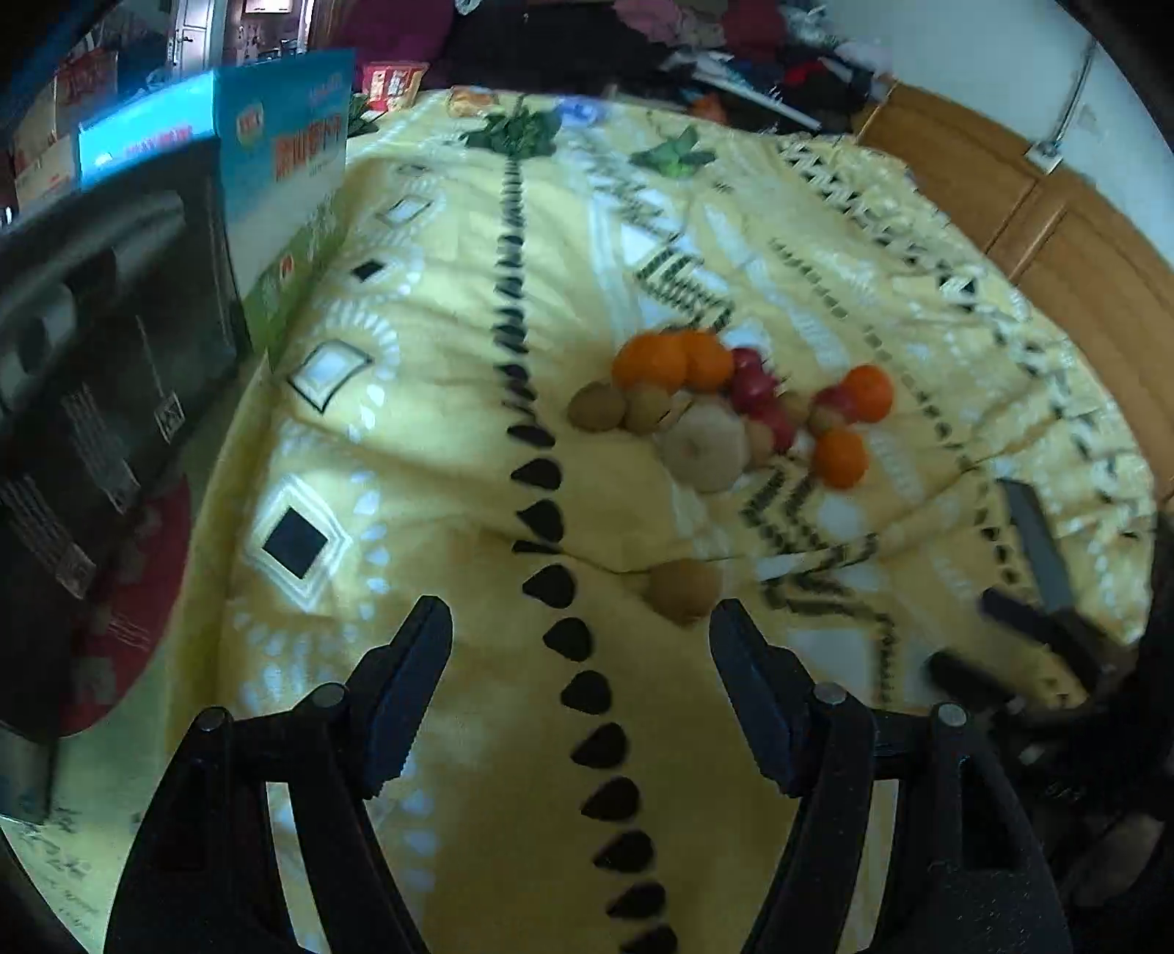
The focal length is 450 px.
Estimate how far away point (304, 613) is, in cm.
12.3
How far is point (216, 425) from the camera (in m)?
0.118
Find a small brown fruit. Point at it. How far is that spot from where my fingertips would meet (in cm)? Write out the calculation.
Where the fingertips would meet: at (586, 606), depth: about 13.1 cm
Small brown fruit: at (596, 409), depth: about 19.6 cm
Ahead = object depth - fingertip depth = 19.6 - 13.1 = 6.5 cm
Right of the fingertips: about 0.5 cm
Down from the fingertips: about -7.0 cm
Straight-line distance = sqrt(ahead^2 + right^2 + down^2) = sqrt(6.5^2 + 0.5^2 + (-7.0)^2) = 9.6 cm
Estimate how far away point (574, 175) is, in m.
0.437
